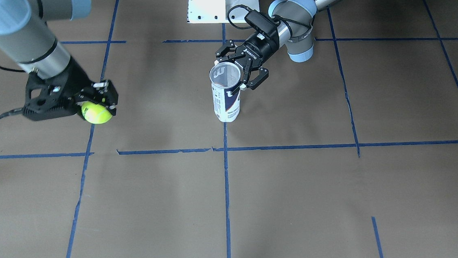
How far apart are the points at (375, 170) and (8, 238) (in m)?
1.00
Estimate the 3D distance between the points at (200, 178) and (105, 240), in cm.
28.2
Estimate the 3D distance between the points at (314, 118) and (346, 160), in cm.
15.5
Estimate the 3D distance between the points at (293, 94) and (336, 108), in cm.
14.6
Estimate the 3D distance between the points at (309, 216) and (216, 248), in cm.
25.9
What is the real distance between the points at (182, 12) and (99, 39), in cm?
30.4
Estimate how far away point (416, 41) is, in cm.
103.2
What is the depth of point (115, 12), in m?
1.02
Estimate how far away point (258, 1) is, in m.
1.06
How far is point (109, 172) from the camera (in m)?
0.79
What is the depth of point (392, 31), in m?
1.05
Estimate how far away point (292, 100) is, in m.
0.91
